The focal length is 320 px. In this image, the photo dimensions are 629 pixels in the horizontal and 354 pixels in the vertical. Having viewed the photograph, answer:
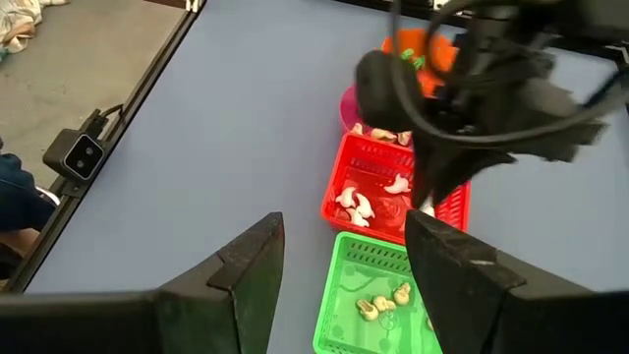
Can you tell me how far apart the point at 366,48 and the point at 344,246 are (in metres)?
0.35

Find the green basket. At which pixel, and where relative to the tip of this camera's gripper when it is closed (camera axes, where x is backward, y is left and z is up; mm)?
[346,317], offset (-226, -23, -128)

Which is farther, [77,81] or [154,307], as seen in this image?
[77,81]

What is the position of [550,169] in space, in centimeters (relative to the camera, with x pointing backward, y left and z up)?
(-43.9, -32.9, 1.3)

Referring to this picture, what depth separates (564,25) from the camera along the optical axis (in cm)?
19.7

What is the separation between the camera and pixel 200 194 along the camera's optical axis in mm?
390

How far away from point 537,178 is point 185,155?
18.65 inches

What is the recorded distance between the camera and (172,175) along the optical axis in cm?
39.9

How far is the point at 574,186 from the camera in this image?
16.89 inches

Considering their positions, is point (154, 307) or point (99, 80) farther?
point (99, 80)

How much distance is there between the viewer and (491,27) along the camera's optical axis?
0.22 metres

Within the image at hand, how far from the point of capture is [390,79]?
216mm

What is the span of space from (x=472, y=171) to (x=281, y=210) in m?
0.22

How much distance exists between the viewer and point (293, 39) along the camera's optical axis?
1.709 feet

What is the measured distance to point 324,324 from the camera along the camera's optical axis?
11.57 inches

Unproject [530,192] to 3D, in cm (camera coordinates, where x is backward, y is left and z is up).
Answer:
(-42.0, -28.7, -1.8)

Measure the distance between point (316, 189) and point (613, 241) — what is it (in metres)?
0.38

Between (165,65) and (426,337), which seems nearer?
(426,337)
